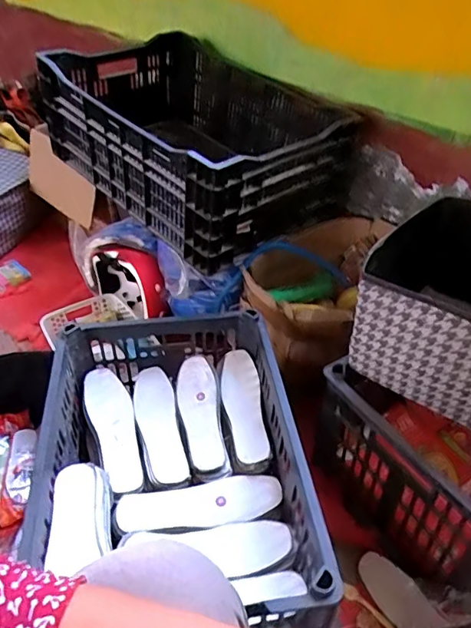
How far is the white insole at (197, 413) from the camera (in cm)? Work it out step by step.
Endpoints: (192, 356), (207, 472)
Real size ≈ 19.1 cm
Size in pixels = sqrt((207 - 192)^2 + (472 - 356)^2) = 117 px
Focal length ≈ 500 px
Depth = focal length * real size / size in pixels = 500 * 19.1 / 117 = 81.6 cm
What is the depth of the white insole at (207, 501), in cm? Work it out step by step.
Endpoints: (113, 521), (282, 491)
Real size ≈ 24.5 cm
Size in pixels = sqrt((282 - 113)^2 + (521 - 491)^2) = 172 px
Depth = focal length * real size / size in pixels = 500 * 24.5 / 172 = 71.2 cm
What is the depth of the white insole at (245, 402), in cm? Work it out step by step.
Endpoints: (234, 349), (253, 468)
Real size ≈ 19.9 cm
Size in pixels = sqrt((253 - 234)^2 + (468 - 349)^2) = 121 px
Depth = focal length * real size / size in pixels = 500 * 19.9 / 121 = 82.2 cm
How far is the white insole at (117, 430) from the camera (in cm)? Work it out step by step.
Endpoints: (97, 368), (132, 492)
Real size ≈ 20.5 cm
Size in pixels = sqrt((132 - 97)^2 + (492 - 368)^2) = 129 px
Depth = focal length * real size / size in pixels = 500 * 20.5 / 129 = 79.5 cm
